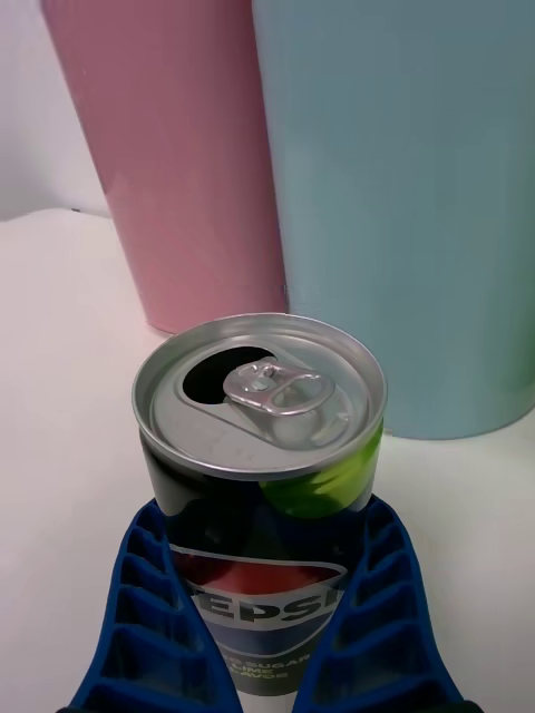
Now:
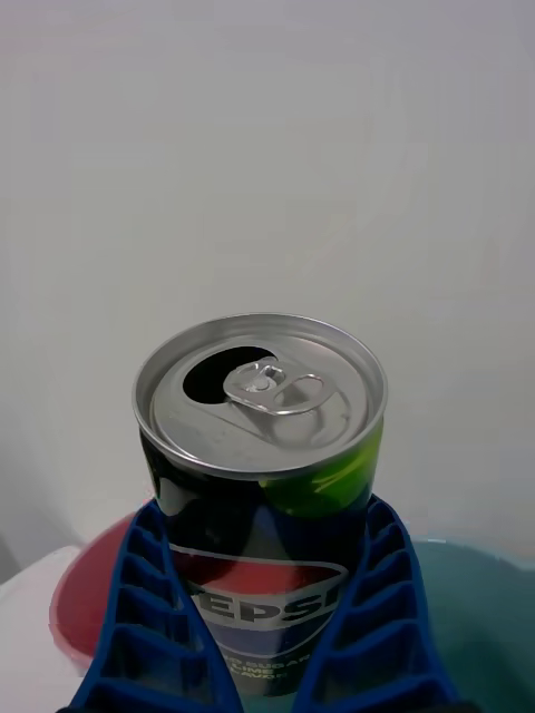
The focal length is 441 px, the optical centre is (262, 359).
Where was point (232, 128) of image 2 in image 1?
out of view
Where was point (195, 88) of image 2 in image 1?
out of view
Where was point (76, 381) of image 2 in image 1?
out of view
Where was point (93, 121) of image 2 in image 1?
out of view
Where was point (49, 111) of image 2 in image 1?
out of view
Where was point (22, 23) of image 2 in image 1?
out of view
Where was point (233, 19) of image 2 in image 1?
out of view
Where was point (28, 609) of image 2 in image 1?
[15, 239]
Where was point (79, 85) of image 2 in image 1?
out of view
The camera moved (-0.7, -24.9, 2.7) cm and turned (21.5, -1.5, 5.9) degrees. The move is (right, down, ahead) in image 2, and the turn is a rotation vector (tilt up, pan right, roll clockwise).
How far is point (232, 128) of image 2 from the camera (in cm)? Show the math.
In image 1: out of view, so can't triangulate
Depth ≈ 26.3 cm
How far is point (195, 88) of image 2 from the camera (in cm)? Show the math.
In image 1: out of view, so can't triangulate
Depth ≈ 26.9 cm
